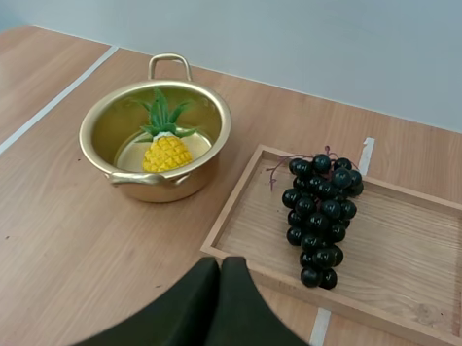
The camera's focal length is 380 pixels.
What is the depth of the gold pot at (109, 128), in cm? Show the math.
Physical span ~ 16.0 cm
Edges: (118, 89), (205, 183)
Span in the image = sqrt((205 - 118)**2 + (183 - 89)**2) = 128 px
Depth = focal length * physical span / span in the image = 380 * 16.0 / 128 = 47.5 cm
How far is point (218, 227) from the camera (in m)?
0.392
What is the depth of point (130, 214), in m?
0.429
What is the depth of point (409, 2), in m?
0.429
